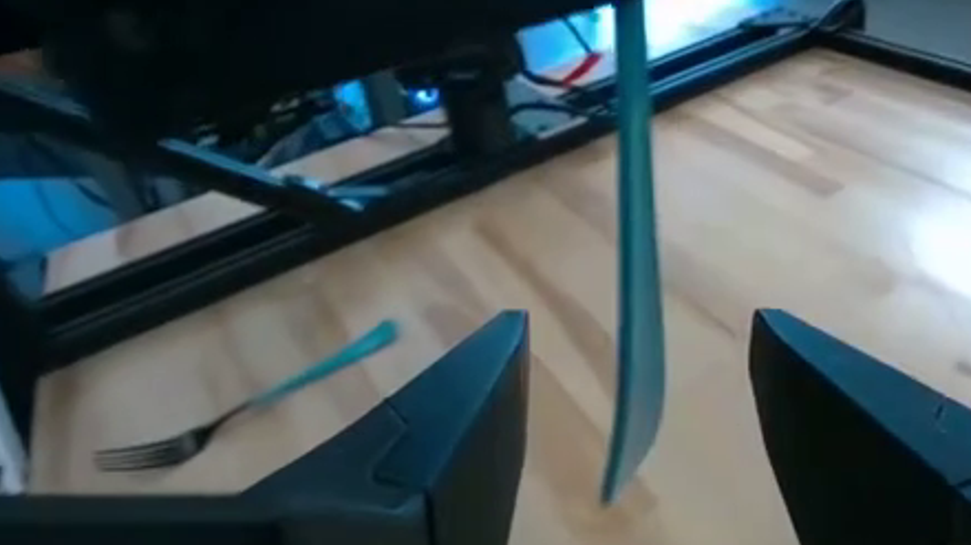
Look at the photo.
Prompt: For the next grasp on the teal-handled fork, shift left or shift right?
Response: left

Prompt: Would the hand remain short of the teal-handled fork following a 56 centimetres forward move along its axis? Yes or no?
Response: no

